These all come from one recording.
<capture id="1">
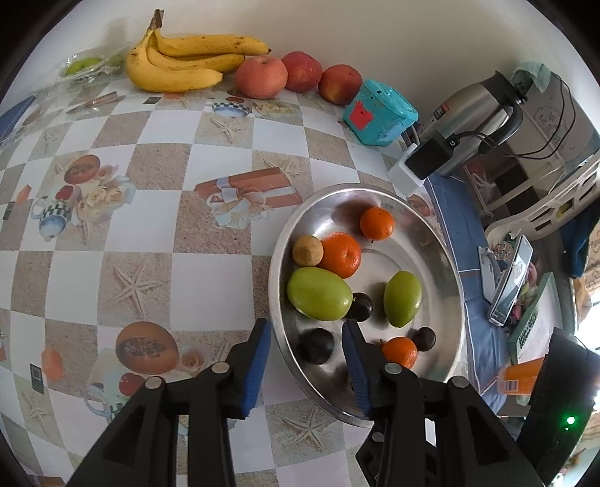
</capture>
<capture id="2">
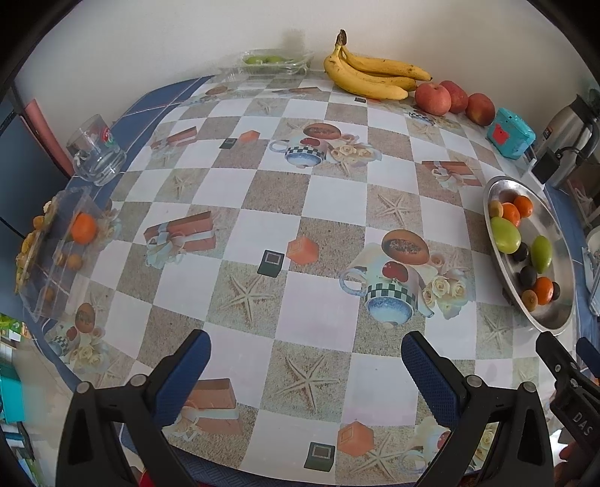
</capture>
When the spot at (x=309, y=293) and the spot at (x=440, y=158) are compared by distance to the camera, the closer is the spot at (x=309, y=293).
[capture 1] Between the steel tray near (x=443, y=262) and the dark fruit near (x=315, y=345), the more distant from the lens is the steel tray.
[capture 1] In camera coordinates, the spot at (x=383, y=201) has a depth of 23.3cm.
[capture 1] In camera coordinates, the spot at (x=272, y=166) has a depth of 22.5cm.
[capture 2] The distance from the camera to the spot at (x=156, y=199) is 24.8cm.
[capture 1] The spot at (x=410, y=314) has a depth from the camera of 19.5cm.
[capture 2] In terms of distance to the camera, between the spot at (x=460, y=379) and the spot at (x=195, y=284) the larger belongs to the spot at (x=195, y=284).
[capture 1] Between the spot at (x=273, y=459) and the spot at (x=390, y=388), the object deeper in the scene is the spot at (x=273, y=459).
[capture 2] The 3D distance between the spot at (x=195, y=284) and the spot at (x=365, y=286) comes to 15.9cm.
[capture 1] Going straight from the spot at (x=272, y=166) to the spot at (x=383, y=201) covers 12.4cm.
